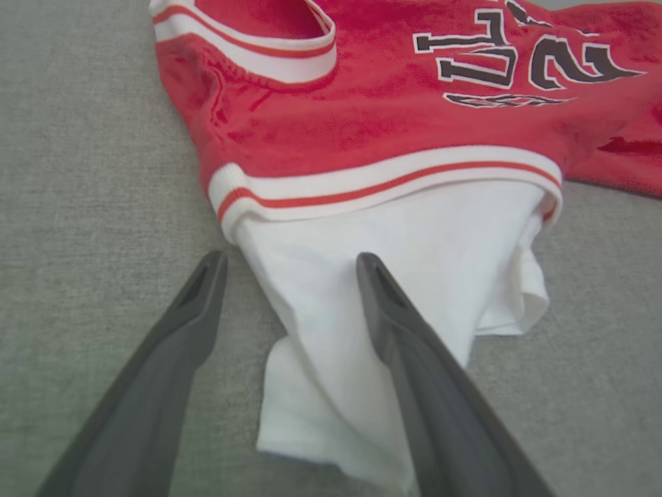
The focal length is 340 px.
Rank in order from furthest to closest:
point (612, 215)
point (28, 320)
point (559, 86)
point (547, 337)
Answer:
point (559, 86), point (612, 215), point (547, 337), point (28, 320)

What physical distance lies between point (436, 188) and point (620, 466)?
0.120 m

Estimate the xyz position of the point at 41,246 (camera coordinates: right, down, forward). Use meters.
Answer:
(-0.094, 0.000, 0.100)

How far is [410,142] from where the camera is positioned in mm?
137

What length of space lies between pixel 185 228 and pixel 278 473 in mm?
82

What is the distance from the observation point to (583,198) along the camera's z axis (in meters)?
0.182

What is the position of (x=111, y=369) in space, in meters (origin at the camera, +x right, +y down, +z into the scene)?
(-0.063, 0.035, 0.091)

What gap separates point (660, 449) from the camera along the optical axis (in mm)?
133

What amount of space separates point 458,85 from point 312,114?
0.109 meters

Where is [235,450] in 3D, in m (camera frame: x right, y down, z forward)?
(-0.027, 0.056, 0.092)

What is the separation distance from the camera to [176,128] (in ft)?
0.453

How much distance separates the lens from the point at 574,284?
0.500ft

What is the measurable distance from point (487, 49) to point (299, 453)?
0.237 m

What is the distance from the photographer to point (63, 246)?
4.02 inches

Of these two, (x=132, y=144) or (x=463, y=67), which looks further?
(x=463, y=67)

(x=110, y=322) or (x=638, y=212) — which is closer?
(x=110, y=322)

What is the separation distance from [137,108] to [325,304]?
12.0cm

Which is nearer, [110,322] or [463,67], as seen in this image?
[110,322]

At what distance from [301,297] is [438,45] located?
18.9 cm

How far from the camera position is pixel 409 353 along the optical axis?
0.241 feet

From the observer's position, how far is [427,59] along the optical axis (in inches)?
7.62

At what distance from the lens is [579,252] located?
0.162 meters

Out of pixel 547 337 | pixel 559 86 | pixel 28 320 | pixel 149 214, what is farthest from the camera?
pixel 559 86
